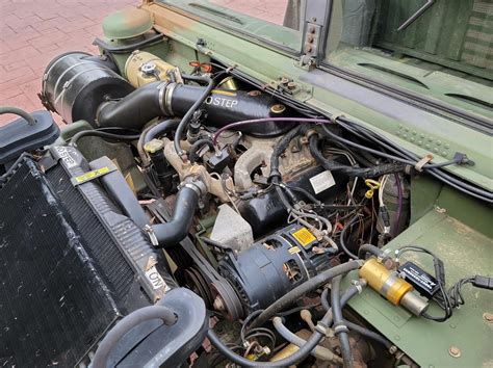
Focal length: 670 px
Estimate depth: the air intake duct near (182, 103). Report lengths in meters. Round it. 2.2 m
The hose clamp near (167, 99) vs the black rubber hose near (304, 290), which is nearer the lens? the black rubber hose
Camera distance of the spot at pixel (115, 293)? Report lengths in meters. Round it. 1.6 m
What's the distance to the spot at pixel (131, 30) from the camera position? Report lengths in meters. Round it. 2.7 m
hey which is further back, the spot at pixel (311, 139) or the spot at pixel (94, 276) the spot at pixel (311, 139)
